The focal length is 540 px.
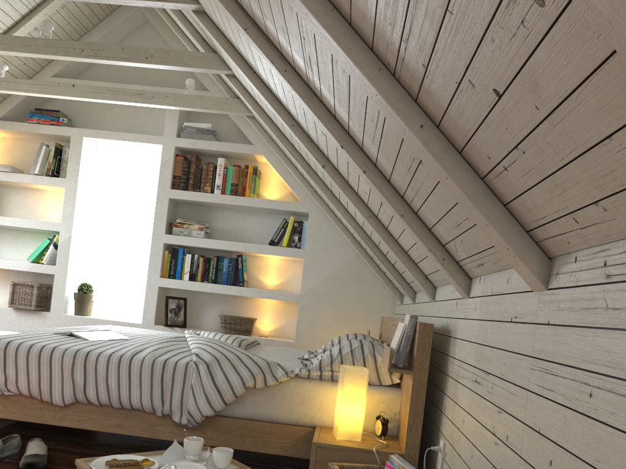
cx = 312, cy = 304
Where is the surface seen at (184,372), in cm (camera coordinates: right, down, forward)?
(-48, 26, 202)

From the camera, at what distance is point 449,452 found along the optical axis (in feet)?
5.17

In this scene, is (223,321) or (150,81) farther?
(150,81)

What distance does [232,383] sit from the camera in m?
1.93

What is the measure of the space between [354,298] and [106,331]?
72.0 inches

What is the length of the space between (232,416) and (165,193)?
2368mm

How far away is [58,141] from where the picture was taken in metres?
4.20

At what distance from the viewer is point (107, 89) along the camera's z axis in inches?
135

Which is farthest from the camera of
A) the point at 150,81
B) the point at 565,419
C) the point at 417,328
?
the point at 150,81

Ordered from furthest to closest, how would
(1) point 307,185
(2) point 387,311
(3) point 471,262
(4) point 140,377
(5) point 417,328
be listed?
(2) point 387,311
(1) point 307,185
(4) point 140,377
(5) point 417,328
(3) point 471,262

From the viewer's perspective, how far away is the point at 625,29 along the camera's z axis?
40cm

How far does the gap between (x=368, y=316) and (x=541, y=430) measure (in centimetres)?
294

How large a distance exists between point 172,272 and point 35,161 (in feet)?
4.37

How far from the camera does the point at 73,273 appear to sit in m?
4.07

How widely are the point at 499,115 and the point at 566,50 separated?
204mm

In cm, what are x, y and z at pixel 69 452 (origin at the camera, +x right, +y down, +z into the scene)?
(-101, 61, 223)

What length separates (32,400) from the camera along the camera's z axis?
6.94 ft

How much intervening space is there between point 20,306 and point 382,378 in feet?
10.1

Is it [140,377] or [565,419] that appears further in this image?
[140,377]

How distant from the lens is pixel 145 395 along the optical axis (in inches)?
79.6

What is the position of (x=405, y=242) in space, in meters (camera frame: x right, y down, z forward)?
(0.35, -0.23, 2.02)

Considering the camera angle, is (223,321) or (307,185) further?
(223,321)

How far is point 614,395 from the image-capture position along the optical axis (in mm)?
678
